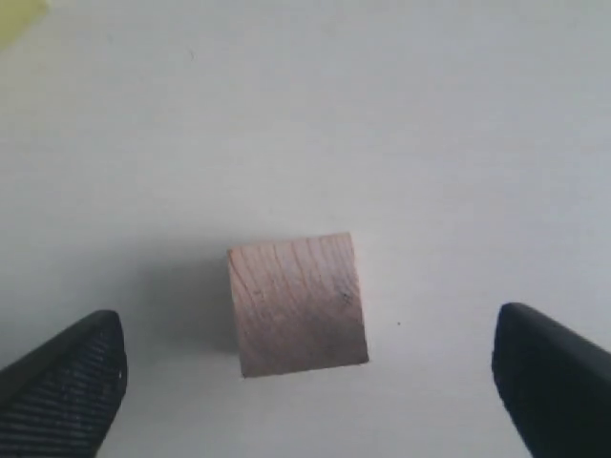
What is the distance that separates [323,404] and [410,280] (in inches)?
2.27

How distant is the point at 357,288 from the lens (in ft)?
0.454

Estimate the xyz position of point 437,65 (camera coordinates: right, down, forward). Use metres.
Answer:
(0.053, -0.058, 0.187)

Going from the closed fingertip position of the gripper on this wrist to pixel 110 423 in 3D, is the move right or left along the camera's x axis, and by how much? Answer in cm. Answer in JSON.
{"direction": "left", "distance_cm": 4.8}

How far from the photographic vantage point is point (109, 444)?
17.9 centimetres

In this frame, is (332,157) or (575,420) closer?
(575,420)

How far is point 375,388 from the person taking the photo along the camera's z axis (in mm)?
179

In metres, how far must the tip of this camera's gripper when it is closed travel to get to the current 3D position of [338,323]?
0.020

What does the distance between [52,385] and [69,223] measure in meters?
0.110

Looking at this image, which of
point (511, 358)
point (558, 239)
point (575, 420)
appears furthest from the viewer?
point (558, 239)

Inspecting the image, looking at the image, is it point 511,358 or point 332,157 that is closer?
point 511,358

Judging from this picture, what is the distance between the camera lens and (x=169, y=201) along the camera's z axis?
18.6cm

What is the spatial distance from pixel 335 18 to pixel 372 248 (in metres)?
0.093

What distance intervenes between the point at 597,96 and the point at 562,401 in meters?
0.139

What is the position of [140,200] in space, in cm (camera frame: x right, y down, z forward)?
(-6.4, -0.4, 18.6)

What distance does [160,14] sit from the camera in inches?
7.49

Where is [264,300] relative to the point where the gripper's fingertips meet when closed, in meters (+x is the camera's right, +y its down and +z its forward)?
(-0.013, -0.007, 0.019)

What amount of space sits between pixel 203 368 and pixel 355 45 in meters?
0.140

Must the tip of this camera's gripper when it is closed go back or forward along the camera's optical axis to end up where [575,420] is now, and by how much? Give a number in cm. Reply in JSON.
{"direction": "back", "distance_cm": 3.1}

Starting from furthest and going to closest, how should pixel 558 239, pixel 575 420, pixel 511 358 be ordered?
pixel 558 239 > pixel 511 358 > pixel 575 420

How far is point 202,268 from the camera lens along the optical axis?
184 millimetres

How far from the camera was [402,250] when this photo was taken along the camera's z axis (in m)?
0.183

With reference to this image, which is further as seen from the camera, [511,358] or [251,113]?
[251,113]

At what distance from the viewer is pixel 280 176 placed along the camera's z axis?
0.186m

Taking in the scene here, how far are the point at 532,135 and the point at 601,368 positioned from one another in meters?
0.120

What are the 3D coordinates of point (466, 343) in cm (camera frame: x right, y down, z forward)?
(6.1, 5.0, 17.9)

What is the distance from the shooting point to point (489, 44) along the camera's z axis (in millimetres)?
187
